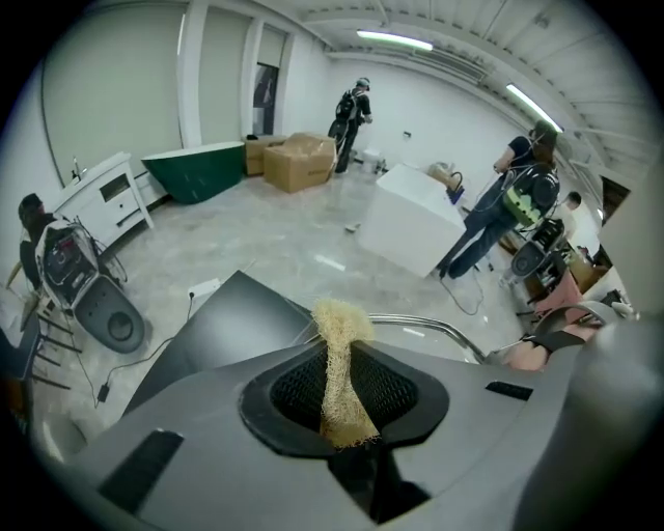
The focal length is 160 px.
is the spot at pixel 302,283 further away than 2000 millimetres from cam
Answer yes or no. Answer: No
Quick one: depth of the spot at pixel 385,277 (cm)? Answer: 125.2 centimetres
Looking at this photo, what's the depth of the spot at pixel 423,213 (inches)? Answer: 39.9 inches
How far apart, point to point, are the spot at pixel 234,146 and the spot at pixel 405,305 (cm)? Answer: 242.6 centimetres
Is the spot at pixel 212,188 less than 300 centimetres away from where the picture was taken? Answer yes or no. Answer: Yes
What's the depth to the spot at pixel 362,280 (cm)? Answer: 118.2 centimetres
